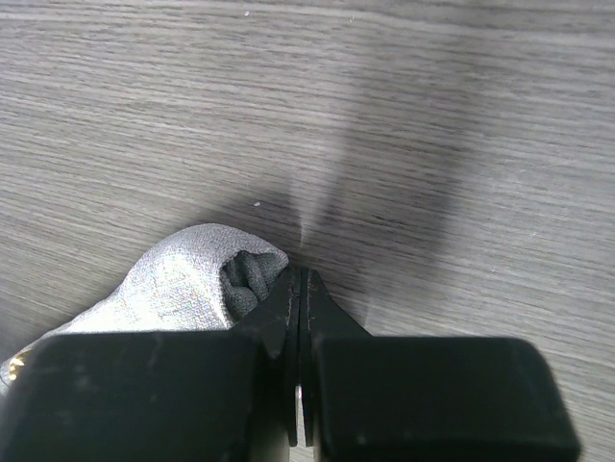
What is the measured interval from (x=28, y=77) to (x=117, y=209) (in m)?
0.065

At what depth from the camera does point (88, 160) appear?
166 millimetres

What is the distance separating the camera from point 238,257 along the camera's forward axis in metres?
0.147

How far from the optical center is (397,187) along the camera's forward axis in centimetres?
12.3

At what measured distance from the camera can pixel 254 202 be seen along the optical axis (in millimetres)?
145

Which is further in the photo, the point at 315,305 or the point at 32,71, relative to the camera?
the point at 32,71

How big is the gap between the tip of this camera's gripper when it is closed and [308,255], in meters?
0.009

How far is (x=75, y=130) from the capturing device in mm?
161

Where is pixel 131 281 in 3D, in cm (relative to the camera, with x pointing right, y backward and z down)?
(-7.6, -16.0, 2.2)

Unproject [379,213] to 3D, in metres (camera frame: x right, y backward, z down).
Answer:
(0.024, -0.129, -0.006)

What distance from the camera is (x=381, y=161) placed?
121mm

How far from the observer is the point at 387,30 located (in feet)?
0.345

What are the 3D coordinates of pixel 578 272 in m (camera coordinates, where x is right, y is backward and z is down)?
(0.083, -0.115, 0.013)

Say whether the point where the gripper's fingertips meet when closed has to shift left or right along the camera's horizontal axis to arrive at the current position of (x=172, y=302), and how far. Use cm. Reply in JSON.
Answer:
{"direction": "left", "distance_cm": 5.0}

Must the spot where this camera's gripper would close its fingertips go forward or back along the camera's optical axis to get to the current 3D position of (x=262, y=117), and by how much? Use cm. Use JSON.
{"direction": "back", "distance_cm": 2.0}

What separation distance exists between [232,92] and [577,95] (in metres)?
0.102

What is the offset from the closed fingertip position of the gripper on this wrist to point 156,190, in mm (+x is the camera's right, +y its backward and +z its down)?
(-62, -10, -35)

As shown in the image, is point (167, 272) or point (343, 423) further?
point (167, 272)

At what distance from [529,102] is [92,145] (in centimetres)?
16.5

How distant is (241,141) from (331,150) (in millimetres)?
34

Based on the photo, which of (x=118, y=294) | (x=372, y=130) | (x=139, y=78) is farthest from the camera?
(x=118, y=294)

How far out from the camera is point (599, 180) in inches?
4.05

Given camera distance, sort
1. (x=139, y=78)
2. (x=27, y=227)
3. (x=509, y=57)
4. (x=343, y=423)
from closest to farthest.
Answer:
(x=343, y=423)
(x=509, y=57)
(x=139, y=78)
(x=27, y=227)

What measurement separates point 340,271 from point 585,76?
95 millimetres

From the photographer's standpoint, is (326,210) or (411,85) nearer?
(411,85)

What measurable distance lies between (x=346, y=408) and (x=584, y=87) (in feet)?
0.350

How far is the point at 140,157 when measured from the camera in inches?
6.10
